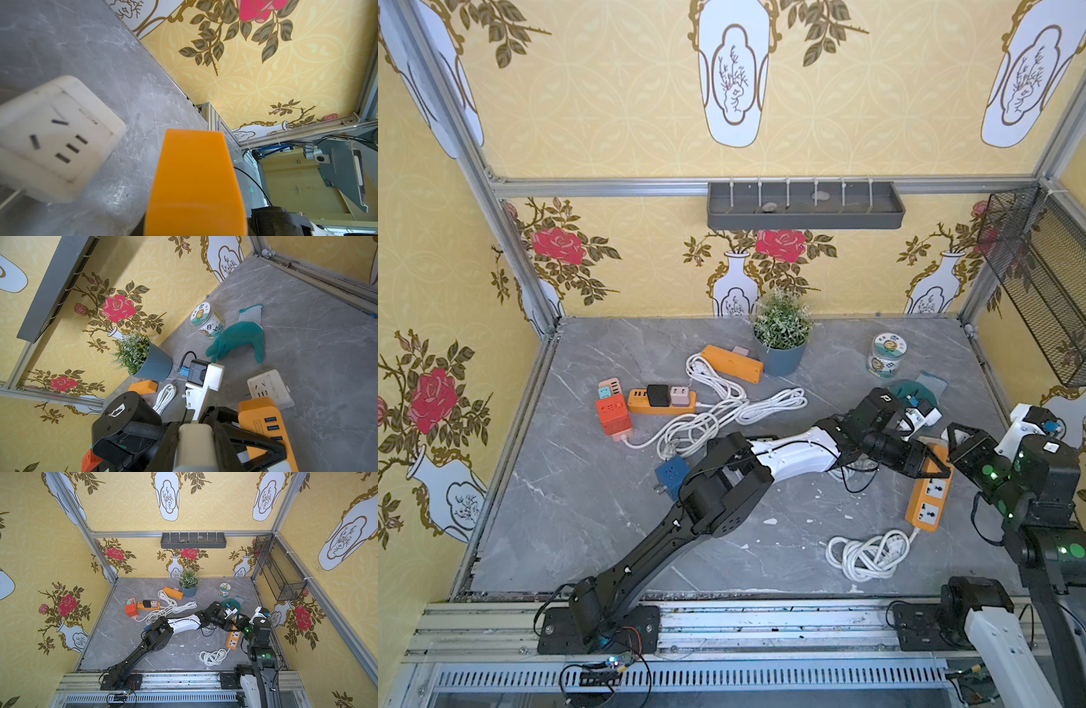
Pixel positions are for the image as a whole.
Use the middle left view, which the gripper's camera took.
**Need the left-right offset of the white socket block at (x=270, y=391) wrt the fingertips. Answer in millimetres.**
135 millimetres right

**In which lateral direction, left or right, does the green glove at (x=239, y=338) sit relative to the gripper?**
Right

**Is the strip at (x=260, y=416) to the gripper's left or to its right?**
Right

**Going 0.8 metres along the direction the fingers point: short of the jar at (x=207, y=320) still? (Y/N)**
N

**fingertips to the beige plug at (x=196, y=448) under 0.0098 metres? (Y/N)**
N

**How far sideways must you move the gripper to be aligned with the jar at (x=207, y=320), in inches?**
1.7 inches right

